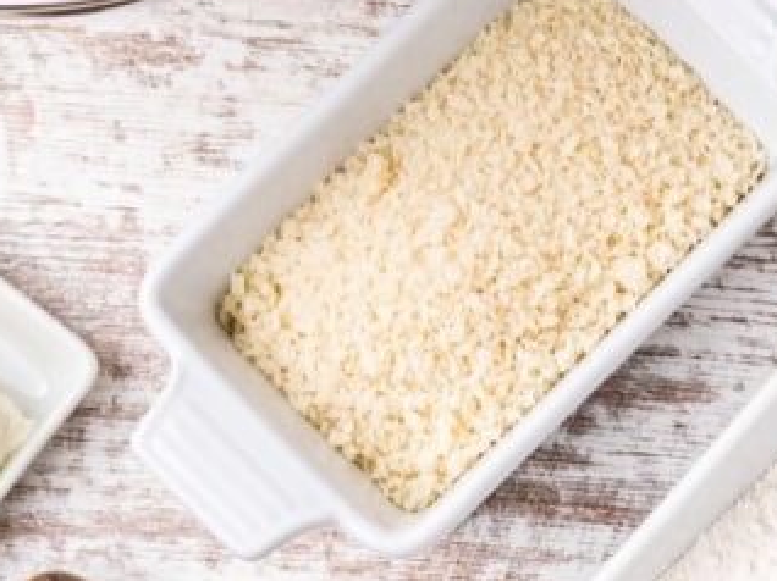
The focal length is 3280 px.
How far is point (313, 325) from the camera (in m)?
0.694
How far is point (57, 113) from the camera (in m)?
0.730
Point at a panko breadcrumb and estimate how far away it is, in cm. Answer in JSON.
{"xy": [487, 238], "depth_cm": 68.9}
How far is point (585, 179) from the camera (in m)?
0.691
